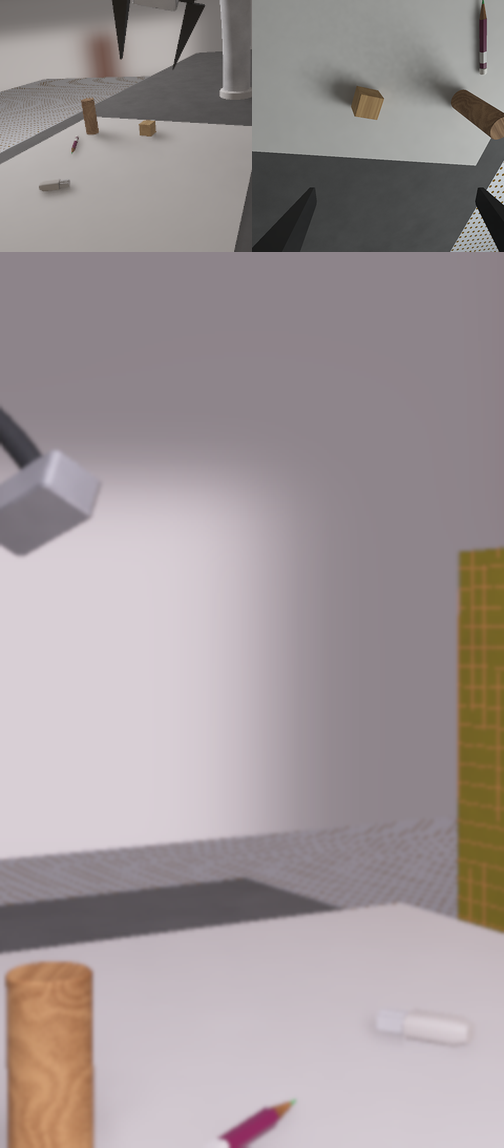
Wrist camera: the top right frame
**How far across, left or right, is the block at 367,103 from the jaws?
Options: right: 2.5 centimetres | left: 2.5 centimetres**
left: 2.5 centimetres

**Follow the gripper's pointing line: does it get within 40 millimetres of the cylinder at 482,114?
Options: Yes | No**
No

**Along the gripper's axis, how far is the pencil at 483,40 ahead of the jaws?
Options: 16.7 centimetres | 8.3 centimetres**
16.7 centimetres

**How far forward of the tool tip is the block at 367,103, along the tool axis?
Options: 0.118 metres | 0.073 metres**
0.118 metres

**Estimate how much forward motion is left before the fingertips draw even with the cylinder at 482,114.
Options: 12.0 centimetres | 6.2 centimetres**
12.0 centimetres

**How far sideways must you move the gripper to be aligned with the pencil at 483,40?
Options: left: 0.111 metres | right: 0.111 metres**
right: 0.111 metres

